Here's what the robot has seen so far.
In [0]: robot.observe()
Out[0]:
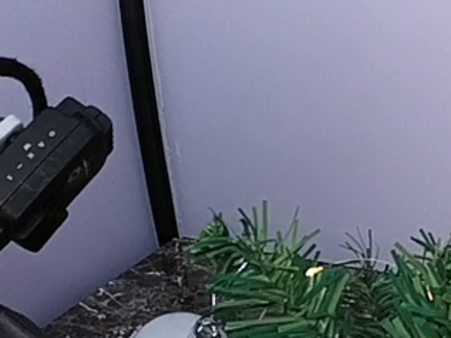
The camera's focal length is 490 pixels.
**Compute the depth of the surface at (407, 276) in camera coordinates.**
5.5 inches.

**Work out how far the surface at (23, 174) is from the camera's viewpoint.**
5.9 inches.

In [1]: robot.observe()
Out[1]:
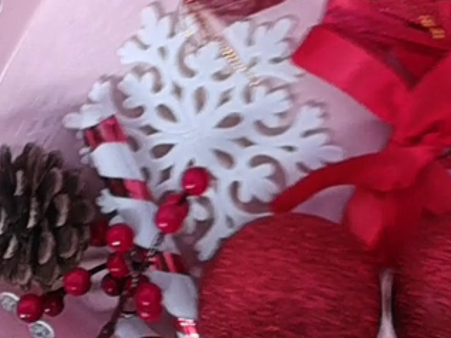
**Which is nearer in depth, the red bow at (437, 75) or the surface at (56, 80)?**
The red bow at (437, 75).

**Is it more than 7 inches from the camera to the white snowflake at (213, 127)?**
No.

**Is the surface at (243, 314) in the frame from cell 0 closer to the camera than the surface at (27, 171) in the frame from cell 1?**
No.

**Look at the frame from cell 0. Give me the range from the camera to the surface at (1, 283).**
24.2 inches.

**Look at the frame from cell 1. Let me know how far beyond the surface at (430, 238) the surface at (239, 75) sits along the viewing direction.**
1.4 inches.

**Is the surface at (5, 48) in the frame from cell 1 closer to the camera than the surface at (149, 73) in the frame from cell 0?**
Yes.

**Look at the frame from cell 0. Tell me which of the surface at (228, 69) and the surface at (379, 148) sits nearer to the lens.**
The surface at (379, 148).

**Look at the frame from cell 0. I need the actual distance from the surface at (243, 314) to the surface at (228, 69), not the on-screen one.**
23.2 inches.

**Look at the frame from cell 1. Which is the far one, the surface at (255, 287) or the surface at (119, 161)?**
The surface at (119, 161).

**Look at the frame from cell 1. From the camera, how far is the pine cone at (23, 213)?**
5.0 inches.

